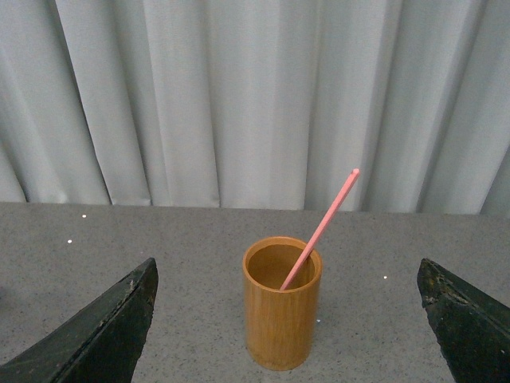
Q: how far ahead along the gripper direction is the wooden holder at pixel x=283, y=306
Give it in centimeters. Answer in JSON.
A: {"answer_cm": 12.6}
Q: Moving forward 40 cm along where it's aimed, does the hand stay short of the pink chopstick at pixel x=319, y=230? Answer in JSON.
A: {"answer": false}
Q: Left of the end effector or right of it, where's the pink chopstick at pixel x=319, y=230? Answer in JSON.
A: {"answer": "right"}
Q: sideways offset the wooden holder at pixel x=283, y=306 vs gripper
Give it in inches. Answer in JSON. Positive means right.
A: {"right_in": 0.7}
